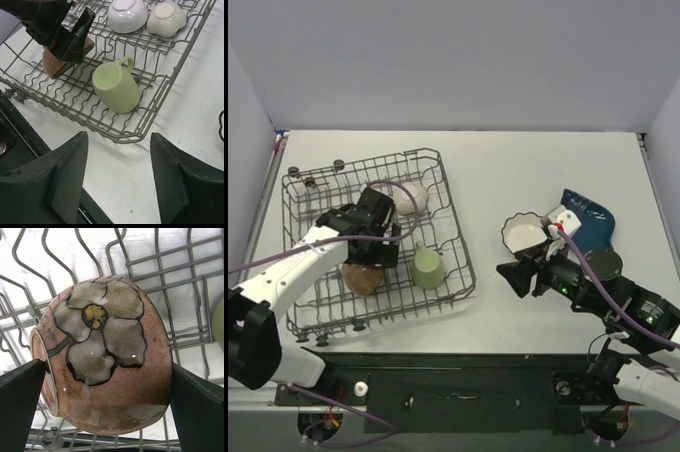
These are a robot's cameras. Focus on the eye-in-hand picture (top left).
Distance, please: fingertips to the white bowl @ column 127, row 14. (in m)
That's about 0.44 m.
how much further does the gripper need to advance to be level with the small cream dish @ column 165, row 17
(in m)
It's 0.40 m.
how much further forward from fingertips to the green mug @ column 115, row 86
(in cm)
Approximately 18 cm.
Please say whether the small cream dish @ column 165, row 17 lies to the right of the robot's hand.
Yep
